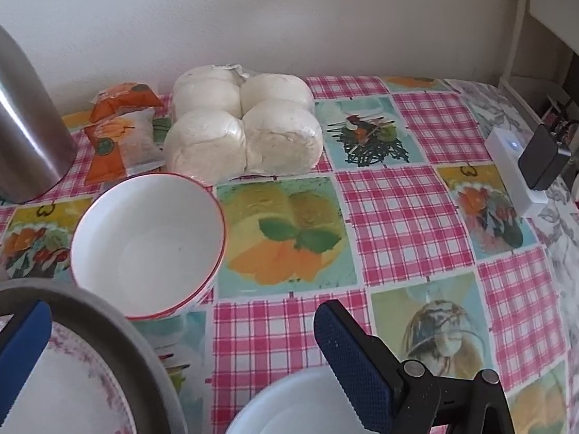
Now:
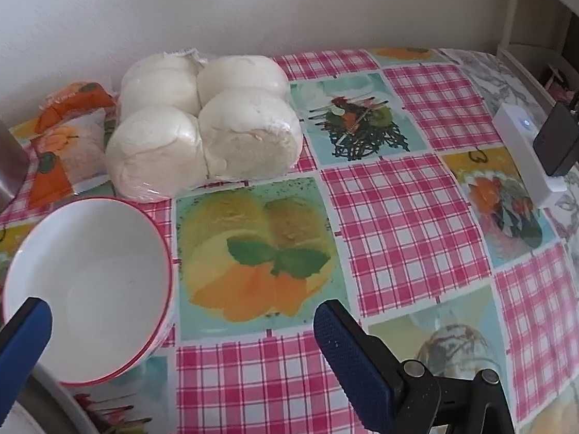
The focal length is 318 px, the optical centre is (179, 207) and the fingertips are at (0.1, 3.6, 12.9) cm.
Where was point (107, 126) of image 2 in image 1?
[155, 123]
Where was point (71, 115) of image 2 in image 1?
[123, 110]
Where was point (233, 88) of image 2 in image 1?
[272, 99]
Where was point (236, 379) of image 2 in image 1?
[264, 331]
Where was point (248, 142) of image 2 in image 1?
[282, 142]
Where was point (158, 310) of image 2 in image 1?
[209, 268]
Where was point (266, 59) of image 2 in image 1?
[297, 78]
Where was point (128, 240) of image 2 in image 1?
[185, 212]
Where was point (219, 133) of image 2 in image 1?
[260, 133]
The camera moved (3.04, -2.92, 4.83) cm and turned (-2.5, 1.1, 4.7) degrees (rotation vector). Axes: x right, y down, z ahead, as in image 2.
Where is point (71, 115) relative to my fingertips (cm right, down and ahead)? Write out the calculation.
Match in image 1: (123, 110)
Lens distortion: too large to triangulate
Estimated depth ≈ 30.7 cm
Right of the camera ≈ -11.3 cm
Down from the camera ≈ -9.6 cm
From the fingertips = (right, down, depth) - fingertips = (-11.3, -9.6, 30.7) - (0.1, 3.6, 12.9) = (-11.4, -13.2, 17.8) cm
Between the fingers? no
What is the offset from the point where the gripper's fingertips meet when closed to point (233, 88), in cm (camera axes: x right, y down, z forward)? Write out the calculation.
Match in image 1: (272, 99)
Lens distortion: too large to triangulate
Estimated depth ≈ 21.2 cm
Right of the camera ≈ 3.8 cm
Down from the camera ≈ -8.4 cm
From the fingertips = (right, down, depth) - fingertips = (3.8, -8.4, 21.2) - (0.1, 3.6, 12.9) = (3.7, -12.0, 8.3) cm
Between the fingers? no
